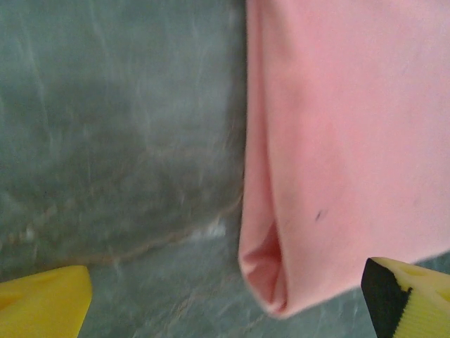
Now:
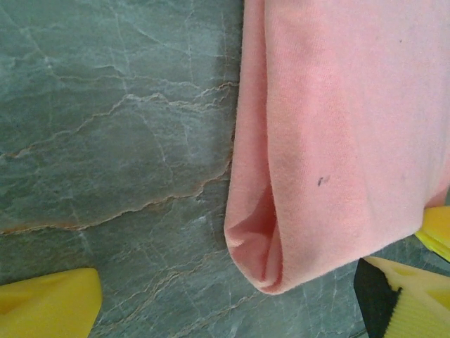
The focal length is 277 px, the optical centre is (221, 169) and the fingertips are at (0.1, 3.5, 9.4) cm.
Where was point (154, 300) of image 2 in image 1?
[179, 319]
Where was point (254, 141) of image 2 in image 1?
[261, 178]
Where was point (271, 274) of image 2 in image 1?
[278, 298]
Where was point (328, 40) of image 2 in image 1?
[319, 89]
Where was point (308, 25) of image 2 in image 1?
[300, 78]
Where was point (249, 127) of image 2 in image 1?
[257, 166]
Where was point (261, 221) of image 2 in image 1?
[271, 248]
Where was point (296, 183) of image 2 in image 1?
[298, 218]
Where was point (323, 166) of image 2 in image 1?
[321, 201]
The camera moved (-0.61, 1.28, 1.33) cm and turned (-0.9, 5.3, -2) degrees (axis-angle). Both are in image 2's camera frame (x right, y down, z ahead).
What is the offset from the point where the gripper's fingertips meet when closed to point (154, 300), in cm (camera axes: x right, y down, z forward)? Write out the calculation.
Same point in image 1: (179, 319)
Lens distortion: small, but the point shifts too little to triangulate reliably
Depth by eye ~ 10.5 cm
Right of the camera = (x - centre x) * depth / focal length = (154 - 221) * 10.5 / 277 = -2.5 cm
Down from the camera = (y - centre y) * depth / focal length = (300 - 169) * 10.5 / 277 = 5.0 cm
Offset = (right, down, depth) - fingertips = (-2.5, 5.0, 10.5) - (0.1, 3.5, 9.4) = (-2.6, 1.5, 1.1) cm
Between the fingers? maybe
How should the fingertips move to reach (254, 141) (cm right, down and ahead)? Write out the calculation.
Same point in image 1: (261, 178)
Lens distortion: small
Corrected for the turn = (261, 178) rotated by (0.9, -5.3, 2) degrees = (235, 175)
Parallax in y = 175 - 141 = 34 px
Pixels from centre = 175 - 169 = 6 px
Depth = (focal length * move down - pixels from centre * move ahead) / parallax = (277 * 1.28 - 6 * 1.33) / 34 = (354.56 - 7.98) / 34 = 346.58 / 34 = 10.2 cm
Right of the camera = (x - centre x) * depth / focal length = (254 - 221) * 10.2 / 277 = 1.2 cm
Down from the camera = (y - centre y) * depth / focal length = (141 - 169) * 10.2 / 277 = -1.0 cm
Offset = (right, down, depth) - fingertips = (1.2, -1.0, 10.2) - (0.1, 3.5, 9.4) = (1.1, -4.5, 0.8) cm
Between the fingers? no
